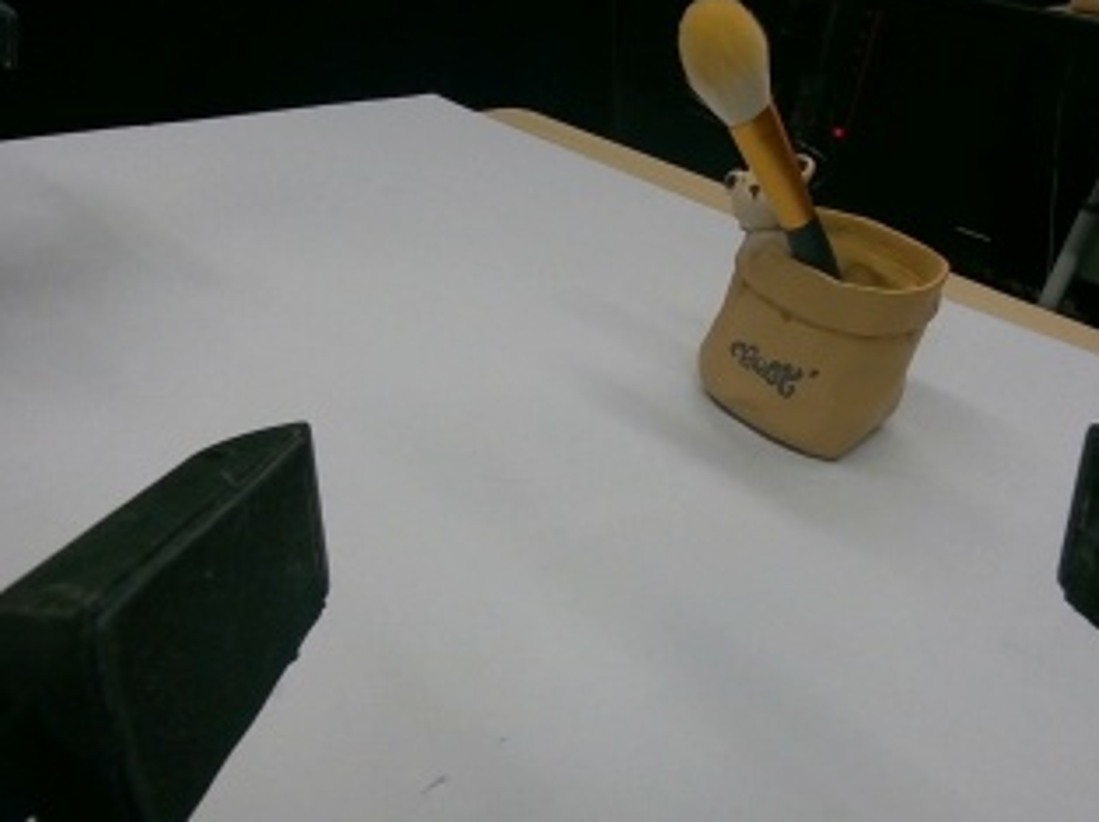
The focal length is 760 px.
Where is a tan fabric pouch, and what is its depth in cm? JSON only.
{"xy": [813, 337], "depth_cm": 27.7}
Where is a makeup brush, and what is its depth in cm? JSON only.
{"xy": [722, 36], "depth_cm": 20.6}
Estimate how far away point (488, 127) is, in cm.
62.5
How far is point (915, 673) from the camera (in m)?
0.223
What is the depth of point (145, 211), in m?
0.425
